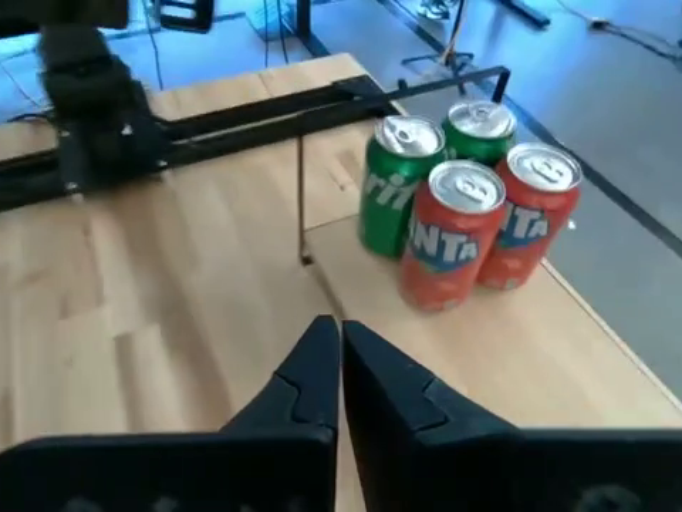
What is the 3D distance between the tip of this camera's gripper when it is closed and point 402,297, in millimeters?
314

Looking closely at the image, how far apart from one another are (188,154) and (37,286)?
0.781ft

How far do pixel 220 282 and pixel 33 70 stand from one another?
2.45 meters

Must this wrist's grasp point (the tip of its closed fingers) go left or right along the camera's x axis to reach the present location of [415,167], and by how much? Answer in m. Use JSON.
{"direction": "right", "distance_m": 0.054}

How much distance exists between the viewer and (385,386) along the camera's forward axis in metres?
0.07

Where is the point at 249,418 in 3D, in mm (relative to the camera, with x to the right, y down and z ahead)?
(-12, 22, 60)

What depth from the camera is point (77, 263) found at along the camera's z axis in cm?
47.4

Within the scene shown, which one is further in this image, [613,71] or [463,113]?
[613,71]

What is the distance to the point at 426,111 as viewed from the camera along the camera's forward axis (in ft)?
7.11

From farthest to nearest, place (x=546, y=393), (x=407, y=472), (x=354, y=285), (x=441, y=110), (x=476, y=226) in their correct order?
(x=441, y=110) → (x=354, y=285) → (x=546, y=393) → (x=476, y=226) → (x=407, y=472)

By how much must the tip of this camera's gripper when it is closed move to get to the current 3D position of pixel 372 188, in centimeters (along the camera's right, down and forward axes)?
(2.4, -7.5, 27.6)

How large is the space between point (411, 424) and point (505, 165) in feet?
1.08

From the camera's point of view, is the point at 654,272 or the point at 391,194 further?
the point at 654,272

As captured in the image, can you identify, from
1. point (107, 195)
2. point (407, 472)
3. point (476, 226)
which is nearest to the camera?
point (407, 472)

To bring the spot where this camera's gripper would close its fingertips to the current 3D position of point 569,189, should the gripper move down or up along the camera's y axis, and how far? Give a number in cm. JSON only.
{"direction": "up", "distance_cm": 6.6}

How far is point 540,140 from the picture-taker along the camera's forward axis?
80.96 inches

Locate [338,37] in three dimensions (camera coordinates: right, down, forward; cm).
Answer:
(-1.5, -121.7, 256.5)

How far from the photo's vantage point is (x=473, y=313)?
415 millimetres

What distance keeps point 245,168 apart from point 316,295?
0.22 metres

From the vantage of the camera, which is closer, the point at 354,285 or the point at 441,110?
the point at 354,285

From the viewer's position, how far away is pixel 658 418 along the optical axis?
36.9 centimetres

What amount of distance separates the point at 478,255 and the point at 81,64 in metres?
0.43

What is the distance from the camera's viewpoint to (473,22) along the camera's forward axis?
279.1 cm

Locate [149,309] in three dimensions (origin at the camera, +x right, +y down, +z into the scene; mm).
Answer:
(-191, 53, 445)

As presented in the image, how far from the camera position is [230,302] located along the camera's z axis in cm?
45.7

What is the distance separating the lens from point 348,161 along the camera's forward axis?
23.89 inches

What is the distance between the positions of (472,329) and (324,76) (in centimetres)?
49.1
